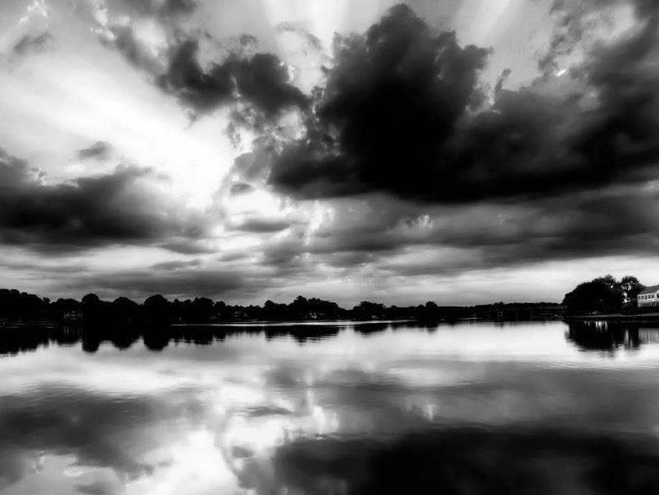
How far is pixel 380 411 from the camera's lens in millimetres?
32024

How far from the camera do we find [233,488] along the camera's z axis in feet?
62.1

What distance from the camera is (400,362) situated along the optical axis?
59943 mm

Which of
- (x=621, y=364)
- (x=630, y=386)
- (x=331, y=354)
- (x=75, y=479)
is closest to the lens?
(x=75, y=479)

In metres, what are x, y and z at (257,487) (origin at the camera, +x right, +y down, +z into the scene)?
(-2.94, 8.99, 19.03)

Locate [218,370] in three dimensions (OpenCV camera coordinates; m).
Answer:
(-12.08, 12.93, 51.76)

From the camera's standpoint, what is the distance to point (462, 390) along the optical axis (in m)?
40.5

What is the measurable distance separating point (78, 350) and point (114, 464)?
63.2 m

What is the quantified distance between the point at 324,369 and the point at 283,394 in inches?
606

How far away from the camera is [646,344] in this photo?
269 ft

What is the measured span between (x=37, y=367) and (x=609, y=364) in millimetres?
61072

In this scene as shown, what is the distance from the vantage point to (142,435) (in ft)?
84.5

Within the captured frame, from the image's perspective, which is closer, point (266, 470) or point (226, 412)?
point (266, 470)

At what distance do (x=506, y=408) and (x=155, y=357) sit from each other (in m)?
47.3

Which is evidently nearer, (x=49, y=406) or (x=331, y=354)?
(x=49, y=406)

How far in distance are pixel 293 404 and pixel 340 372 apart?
56.6 ft

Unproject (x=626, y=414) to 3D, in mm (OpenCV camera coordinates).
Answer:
(16455, 9551, 32007)

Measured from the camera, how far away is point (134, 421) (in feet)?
94.1

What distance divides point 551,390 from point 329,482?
26.4 metres

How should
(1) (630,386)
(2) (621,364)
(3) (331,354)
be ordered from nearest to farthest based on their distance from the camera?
(1) (630,386) < (2) (621,364) < (3) (331,354)

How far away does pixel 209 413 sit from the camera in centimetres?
3096

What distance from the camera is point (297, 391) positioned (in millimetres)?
39279

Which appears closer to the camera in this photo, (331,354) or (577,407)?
(577,407)
